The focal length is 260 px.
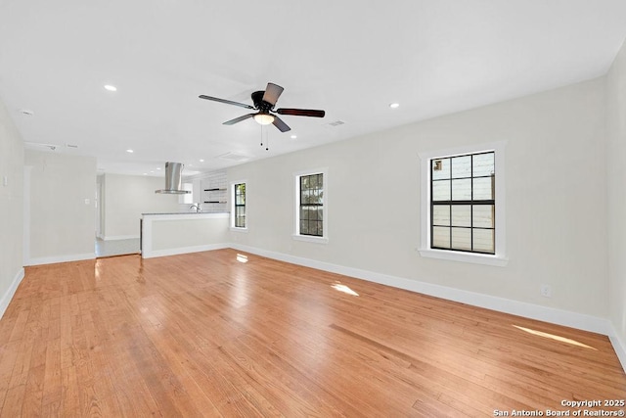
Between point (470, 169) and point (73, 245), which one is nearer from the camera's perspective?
point (470, 169)

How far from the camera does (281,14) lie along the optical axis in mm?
1725

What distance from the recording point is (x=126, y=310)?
10.4 feet

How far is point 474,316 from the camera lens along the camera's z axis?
3018 millimetres

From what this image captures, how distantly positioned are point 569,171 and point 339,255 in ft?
11.1

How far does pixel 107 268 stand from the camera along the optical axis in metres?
5.39

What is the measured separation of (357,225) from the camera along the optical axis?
4660 millimetres

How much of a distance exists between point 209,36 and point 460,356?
3.31 m

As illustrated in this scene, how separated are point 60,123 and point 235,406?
4.77 metres

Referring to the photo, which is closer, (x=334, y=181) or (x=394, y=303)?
(x=394, y=303)

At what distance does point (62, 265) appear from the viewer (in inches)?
223

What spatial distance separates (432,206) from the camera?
12.6 ft

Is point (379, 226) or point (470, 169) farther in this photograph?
point (379, 226)

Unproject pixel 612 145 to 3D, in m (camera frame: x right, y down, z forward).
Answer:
(2.76, -0.59, 2.37)

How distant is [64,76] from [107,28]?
115 cm

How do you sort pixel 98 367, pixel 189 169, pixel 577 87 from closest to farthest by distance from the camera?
1. pixel 98 367
2. pixel 577 87
3. pixel 189 169

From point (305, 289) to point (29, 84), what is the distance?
13.3 feet

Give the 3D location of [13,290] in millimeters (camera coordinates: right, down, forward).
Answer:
(-4395, 1190, 3760)

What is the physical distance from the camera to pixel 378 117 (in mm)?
3701

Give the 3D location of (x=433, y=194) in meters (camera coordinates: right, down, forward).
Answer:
(1.80, -0.22, 3.83)

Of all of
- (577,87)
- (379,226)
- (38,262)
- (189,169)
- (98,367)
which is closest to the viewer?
(98,367)

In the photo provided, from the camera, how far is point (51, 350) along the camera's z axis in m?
2.29

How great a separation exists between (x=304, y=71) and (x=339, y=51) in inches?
16.9
